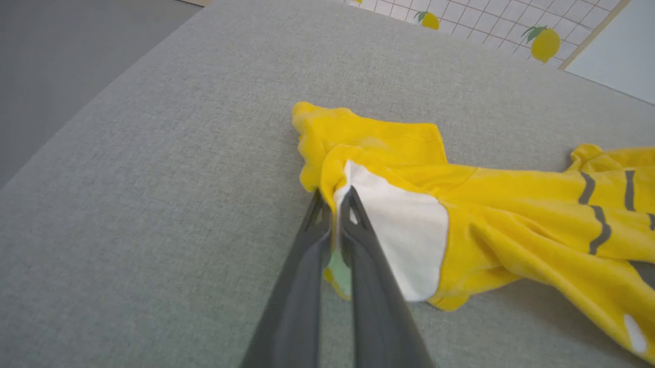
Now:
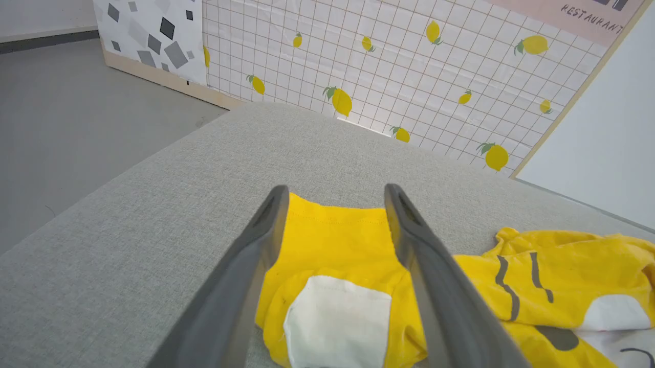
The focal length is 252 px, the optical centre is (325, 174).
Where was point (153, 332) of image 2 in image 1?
[126, 307]
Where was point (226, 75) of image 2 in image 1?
out of view
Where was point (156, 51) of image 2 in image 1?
out of view
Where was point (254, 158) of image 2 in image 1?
[233, 71]
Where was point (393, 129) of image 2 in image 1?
[418, 15]
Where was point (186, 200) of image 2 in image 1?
[149, 138]
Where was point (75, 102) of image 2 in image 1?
[51, 26]
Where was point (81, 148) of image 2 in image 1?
[69, 80]
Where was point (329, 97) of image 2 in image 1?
out of view
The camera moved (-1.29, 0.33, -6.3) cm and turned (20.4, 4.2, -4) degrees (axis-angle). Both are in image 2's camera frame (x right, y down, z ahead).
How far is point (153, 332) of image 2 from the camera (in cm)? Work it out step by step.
Match in image 1: (126, 307)
Lens distortion: too large to triangulate
Depth ≈ 15.3 cm
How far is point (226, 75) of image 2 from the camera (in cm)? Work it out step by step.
Match in image 1: out of view, so can't triangulate
Depth ≈ 102.2 cm
